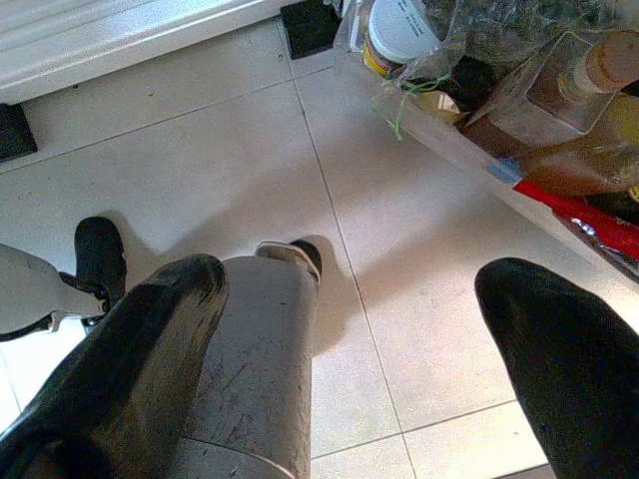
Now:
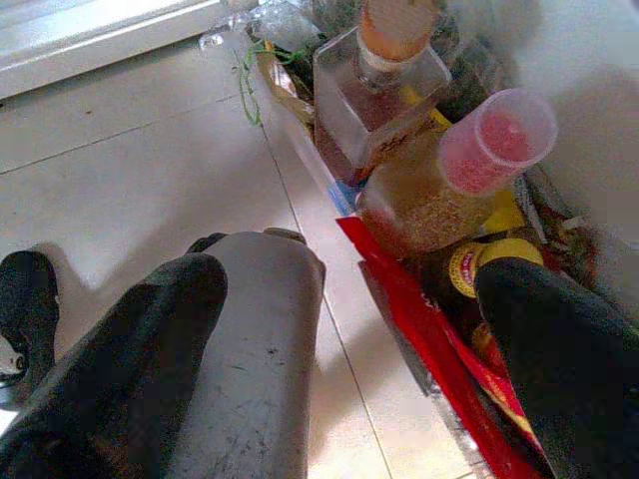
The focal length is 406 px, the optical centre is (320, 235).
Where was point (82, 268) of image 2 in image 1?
[145, 234]
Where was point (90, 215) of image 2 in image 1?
[151, 188]
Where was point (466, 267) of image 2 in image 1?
moved
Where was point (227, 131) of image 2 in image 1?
[271, 118]
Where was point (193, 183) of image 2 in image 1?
[239, 164]
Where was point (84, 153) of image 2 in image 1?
[146, 132]
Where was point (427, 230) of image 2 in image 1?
moved
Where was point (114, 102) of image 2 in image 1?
[172, 86]
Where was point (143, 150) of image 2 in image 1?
[196, 132]
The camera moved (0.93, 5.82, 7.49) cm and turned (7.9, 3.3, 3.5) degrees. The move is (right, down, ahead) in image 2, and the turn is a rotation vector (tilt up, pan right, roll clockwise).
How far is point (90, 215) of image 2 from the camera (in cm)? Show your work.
In image 1: (151, 188)
Lens distortion: small
With the camera's turn undone = (151, 188) rotated by (-7.9, -3.3, -3.5) degrees = (123, 255)
Shift in y = 255 − 215 = 40 px
Pixels from centre = 255 − 235 = 20 px
Depth = (focal length × move down − pixels from centre × move ahead) ÷ shift = (406 × 5.82 − 20 × 7.49) ÷ 40 = (2362.92 − 149.8) ÷ 40 = 2213.12 ÷ 40 = 55.3 cm
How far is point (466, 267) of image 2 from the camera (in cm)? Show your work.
In image 1: it moved, so can't triangulate
Depth by eye ≈ 26.4 cm
